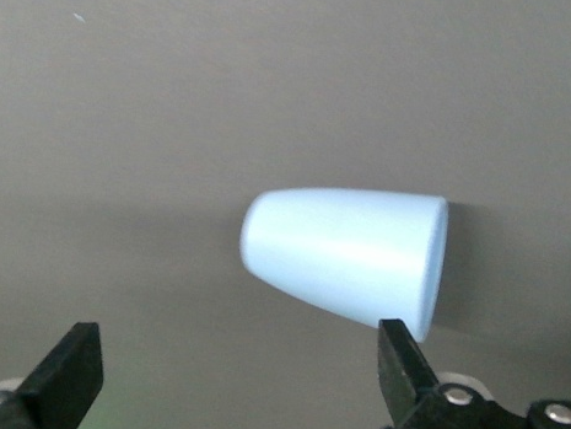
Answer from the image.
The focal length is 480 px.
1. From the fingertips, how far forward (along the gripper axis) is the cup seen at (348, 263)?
0.079 m
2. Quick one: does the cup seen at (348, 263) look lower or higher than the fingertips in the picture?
higher
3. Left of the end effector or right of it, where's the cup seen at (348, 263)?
right
